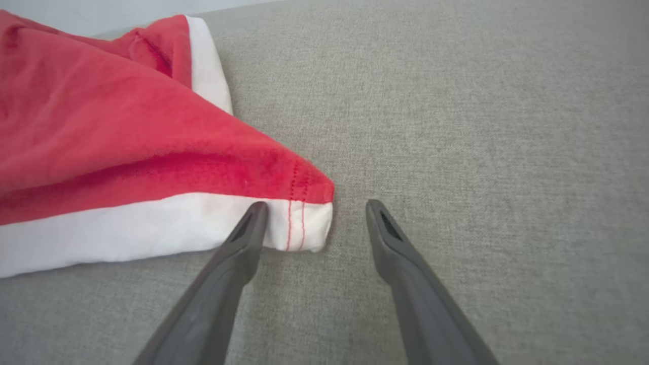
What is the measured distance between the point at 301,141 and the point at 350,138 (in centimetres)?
2.7

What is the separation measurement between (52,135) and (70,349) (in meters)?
0.10

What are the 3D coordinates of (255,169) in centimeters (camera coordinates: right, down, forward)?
(-2.7, -0.5, 10.1)

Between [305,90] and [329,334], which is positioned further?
[305,90]

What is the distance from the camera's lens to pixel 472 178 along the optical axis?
0.11 m

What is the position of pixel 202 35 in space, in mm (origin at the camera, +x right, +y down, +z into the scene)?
(-80, -96, 163)

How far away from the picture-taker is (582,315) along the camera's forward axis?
82 mm

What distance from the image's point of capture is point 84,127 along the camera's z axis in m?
0.10

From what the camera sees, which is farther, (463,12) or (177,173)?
(463,12)

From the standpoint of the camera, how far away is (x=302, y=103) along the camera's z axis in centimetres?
15.5

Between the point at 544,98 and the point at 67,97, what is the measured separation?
241 mm

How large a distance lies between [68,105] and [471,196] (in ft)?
0.61

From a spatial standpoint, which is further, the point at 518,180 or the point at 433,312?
the point at 518,180

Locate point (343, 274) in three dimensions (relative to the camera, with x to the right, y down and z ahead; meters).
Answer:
(0.008, 0.038, 0.100)

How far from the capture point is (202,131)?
0.330 feet

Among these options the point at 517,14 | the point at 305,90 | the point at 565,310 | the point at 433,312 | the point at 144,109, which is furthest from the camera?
the point at 517,14

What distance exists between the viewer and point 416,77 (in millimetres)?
155

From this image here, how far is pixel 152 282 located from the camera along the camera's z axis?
0.361ft

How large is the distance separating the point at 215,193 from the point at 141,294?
60 millimetres

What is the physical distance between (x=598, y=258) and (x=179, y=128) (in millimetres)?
172

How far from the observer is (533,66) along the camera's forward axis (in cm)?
14.9

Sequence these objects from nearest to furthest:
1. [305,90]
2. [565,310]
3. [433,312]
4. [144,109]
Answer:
[433,312] → [565,310] → [144,109] → [305,90]

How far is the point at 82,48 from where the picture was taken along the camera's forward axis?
11.8 cm
